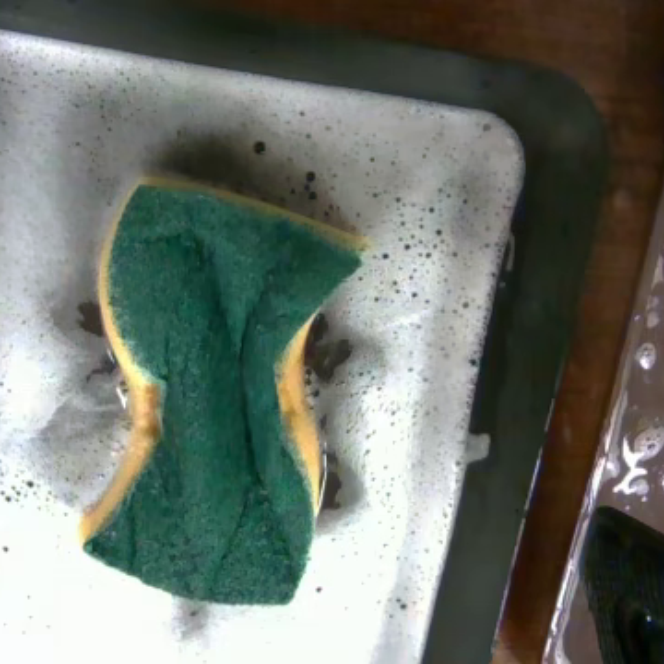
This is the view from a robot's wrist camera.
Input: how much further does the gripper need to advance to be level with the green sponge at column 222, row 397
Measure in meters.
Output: 0.065 meters.
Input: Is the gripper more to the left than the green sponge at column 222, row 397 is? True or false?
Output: False.
